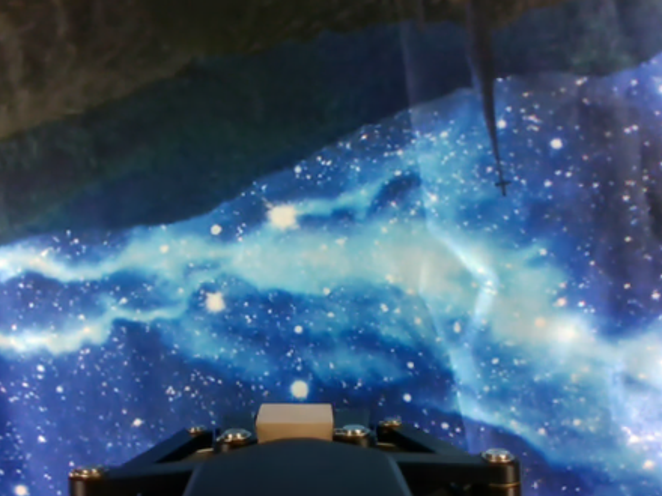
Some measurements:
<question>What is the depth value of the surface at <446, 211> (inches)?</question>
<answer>11.7 in</answer>
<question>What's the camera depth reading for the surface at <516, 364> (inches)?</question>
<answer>11.7 in</answer>
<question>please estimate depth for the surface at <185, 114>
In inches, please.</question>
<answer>11.8 in</answer>
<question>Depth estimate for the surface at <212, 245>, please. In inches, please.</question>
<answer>11.8 in</answer>
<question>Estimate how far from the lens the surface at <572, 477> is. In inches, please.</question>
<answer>11.7 in</answer>
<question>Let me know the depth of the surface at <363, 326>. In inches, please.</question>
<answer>11.7 in</answer>
